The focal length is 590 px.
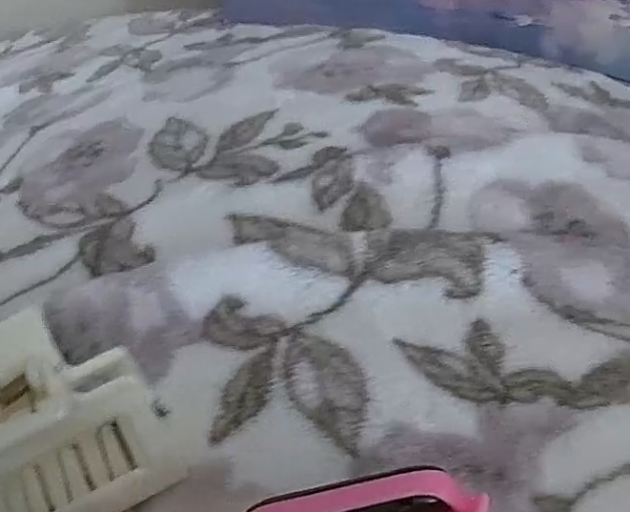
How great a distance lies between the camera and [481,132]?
0.24m

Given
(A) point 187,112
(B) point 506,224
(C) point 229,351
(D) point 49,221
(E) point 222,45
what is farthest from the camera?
(E) point 222,45

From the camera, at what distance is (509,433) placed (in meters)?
0.14

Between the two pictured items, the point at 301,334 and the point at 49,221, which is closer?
the point at 301,334

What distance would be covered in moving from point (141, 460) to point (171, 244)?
0.299ft

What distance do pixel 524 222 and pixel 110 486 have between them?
0.16 metres

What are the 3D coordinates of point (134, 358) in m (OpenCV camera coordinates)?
(-0.053, 0.028, 0.166)

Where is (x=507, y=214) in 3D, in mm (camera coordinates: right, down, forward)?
(67, -17, 202)

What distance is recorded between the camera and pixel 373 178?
220 mm

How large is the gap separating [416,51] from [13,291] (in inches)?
9.23

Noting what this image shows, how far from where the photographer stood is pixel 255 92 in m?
0.28

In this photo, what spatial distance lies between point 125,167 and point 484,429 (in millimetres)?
184

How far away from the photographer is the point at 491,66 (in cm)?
29.6

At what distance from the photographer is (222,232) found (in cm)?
20.4

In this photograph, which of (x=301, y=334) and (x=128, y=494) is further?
(x=301, y=334)

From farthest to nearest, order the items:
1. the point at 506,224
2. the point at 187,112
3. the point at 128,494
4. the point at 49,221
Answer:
the point at 187,112, the point at 49,221, the point at 506,224, the point at 128,494

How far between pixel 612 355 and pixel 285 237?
4.35 inches

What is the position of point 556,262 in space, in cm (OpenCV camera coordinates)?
(7.8, -0.1, 18.2)

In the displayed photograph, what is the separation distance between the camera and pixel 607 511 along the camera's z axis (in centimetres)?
11.9

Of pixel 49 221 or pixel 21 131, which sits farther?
pixel 21 131

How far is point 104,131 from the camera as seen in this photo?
0.28 meters

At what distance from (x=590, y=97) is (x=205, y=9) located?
0.30 m

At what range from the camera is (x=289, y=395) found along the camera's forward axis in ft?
0.50
